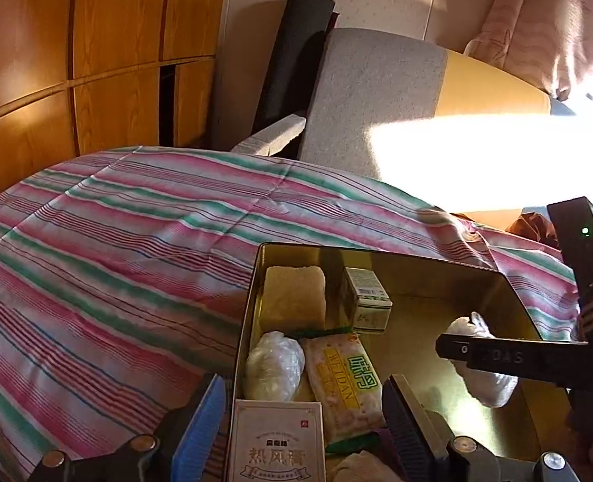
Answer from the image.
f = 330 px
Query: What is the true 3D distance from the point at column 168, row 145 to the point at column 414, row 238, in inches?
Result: Approximately 38.1 in.
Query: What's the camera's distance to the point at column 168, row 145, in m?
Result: Close to 1.091 m.
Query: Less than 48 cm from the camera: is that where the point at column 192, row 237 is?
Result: yes
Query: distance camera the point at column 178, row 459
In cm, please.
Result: 6.4 cm or so.
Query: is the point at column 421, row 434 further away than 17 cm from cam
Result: no
